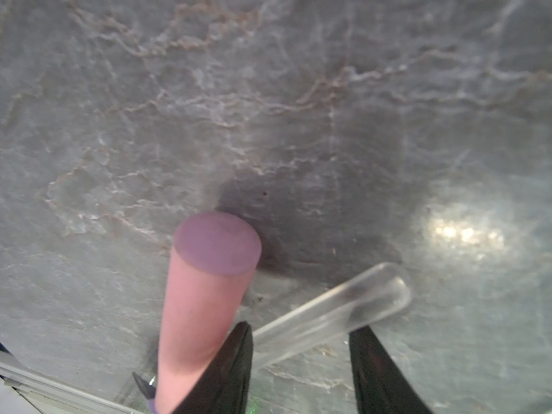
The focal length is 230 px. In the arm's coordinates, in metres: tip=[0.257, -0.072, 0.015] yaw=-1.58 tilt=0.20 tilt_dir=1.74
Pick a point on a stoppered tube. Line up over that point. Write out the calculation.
Stoppered tube: pixel (216, 245)
Where the gripper would land: (299, 322)
Offset right in the picture ~ -0.021 m
Offset up in the picture ~ 0.048 m
Picture right, in the arm's axes = (cos(yaw), sin(yaw)) = (cos(-1.58), sin(-1.58)) = (-0.009, -1.000)
Picture up, in the arm's axes = (-sin(yaw), cos(yaw)) = (1.000, -0.009)
Move = offset right * picture right + offset up * picture up = -0.021 * (-0.009, -1.000) + 0.048 * (1.000, -0.009) = (0.048, 0.021) m
Target = tip + move = (0.257, -0.072) + (0.048, 0.021) = (0.305, -0.051) m
Length of the move = sqrt(0.048**2 + 0.021**2) = 0.052 m
Lined up already (within 0.02 m)? 0.052 >= 0.02, so no
